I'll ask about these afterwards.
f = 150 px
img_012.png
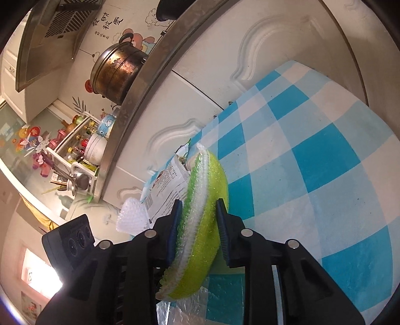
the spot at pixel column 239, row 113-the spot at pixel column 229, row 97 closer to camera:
the spot at pixel column 239, row 113
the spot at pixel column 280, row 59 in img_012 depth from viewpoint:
24.4 cm
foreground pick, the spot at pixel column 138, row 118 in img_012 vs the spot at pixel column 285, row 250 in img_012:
the spot at pixel column 285, row 250 in img_012
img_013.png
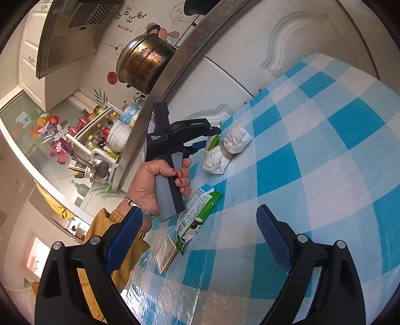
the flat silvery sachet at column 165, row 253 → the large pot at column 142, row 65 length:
59.9 cm
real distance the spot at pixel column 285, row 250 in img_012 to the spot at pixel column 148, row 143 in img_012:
45.1 cm
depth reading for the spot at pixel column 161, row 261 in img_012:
6.6 cm
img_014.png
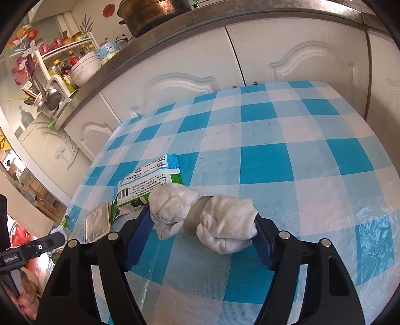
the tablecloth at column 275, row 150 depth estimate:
16.5 cm
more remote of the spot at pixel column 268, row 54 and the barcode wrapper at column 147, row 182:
the spot at pixel column 268, row 54
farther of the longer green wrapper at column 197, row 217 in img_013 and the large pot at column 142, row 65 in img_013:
the large pot
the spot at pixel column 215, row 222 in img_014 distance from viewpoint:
9.6 cm
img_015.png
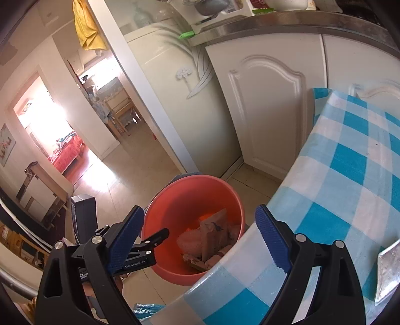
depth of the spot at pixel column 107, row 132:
204.7 cm
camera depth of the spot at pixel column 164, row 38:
41.9 cm
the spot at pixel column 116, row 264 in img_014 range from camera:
5.1 cm
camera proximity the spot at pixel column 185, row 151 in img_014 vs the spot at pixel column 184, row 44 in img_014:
the spot at pixel column 185, row 151 in img_014
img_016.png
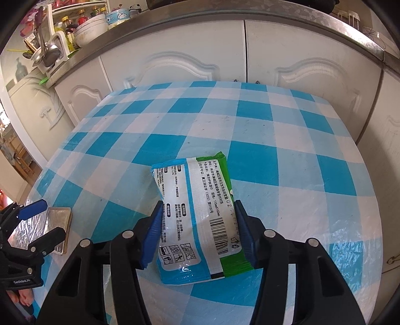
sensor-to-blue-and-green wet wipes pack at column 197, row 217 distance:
10.9 cm
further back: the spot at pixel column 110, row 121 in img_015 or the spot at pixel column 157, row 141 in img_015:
the spot at pixel column 110, row 121 in img_015
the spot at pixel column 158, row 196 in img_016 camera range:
14.4 cm
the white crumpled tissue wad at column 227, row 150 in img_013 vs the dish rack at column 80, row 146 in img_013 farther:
the dish rack
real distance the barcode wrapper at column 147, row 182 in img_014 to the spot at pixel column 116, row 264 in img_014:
14.1 cm
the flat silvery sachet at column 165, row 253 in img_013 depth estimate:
23.6 cm
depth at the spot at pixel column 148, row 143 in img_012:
44.9 cm
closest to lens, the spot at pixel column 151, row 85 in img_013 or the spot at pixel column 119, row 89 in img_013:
the spot at pixel column 151, row 85 in img_013
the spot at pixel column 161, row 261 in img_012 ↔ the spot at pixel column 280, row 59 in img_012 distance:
38.6 cm
